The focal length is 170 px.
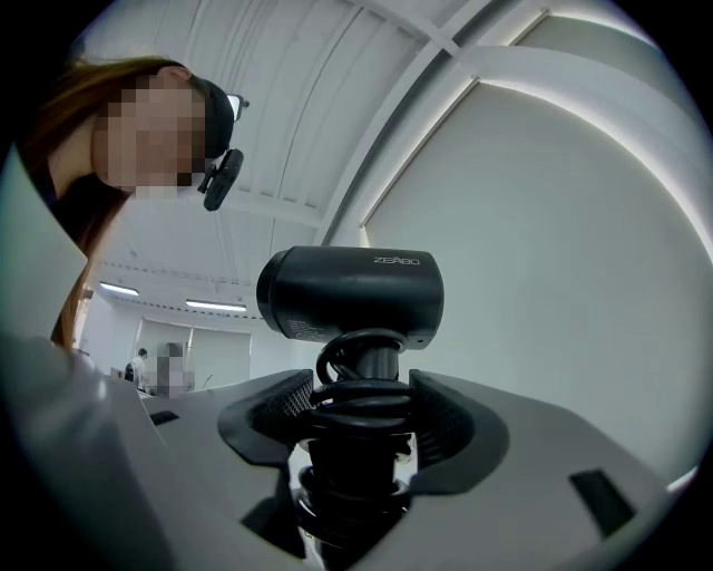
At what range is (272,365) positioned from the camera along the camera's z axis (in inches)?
168.74

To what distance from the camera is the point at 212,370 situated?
3534 millimetres

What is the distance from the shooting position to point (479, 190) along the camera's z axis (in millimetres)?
689

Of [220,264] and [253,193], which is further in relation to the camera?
[220,264]

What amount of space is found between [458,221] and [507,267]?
36.8 cm

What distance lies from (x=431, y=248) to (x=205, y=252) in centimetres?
315.0

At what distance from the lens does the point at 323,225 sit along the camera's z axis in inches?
75.67

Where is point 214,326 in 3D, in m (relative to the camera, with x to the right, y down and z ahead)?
(-4.243, 1.153, 4.008)

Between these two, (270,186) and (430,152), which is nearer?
(430,152)

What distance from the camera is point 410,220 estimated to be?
1.14 meters

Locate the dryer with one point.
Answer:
[351,292]

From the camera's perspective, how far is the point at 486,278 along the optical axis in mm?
642

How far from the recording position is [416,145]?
3.620 feet

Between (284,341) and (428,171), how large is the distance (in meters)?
5.29

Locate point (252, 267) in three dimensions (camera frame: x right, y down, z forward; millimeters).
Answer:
(-1844, -348, 2636)

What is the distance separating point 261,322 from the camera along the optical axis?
4719 millimetres

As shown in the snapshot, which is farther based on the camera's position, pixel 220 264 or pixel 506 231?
pixel 220 264

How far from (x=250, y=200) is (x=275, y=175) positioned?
0.39 metres
